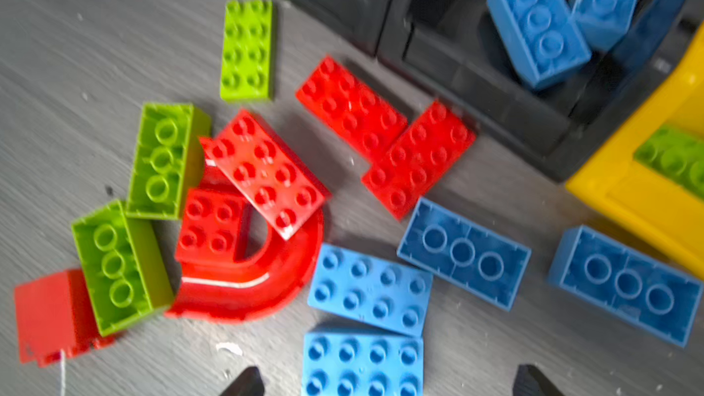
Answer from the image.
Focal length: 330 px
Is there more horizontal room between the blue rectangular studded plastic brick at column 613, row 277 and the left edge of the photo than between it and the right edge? yes
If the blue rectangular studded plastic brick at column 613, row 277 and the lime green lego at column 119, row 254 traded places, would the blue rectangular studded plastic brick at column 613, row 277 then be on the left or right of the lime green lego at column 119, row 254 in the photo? left
